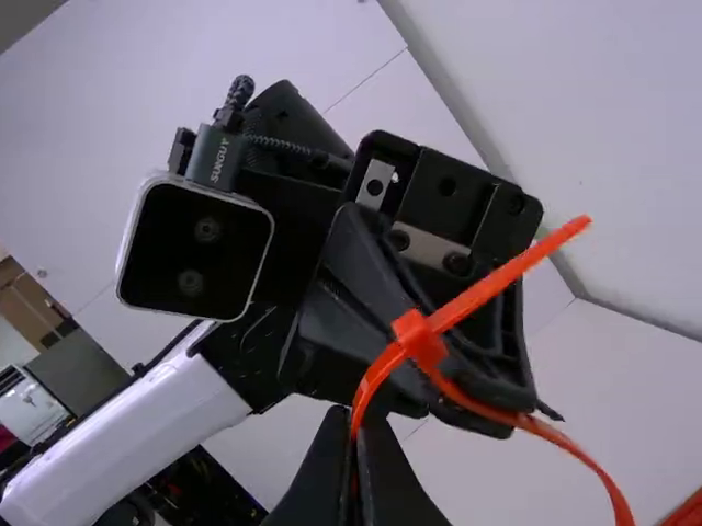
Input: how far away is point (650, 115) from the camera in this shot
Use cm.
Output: Somewhere near 47.2 cm.
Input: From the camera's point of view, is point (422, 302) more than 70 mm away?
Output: Yes
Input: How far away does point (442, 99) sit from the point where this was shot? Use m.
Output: Around 0.863 m.
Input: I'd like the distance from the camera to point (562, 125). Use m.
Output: I'd say 0.609 m.
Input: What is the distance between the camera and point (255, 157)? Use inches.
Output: Depth: 8.1 in.
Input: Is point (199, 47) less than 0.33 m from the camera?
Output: No
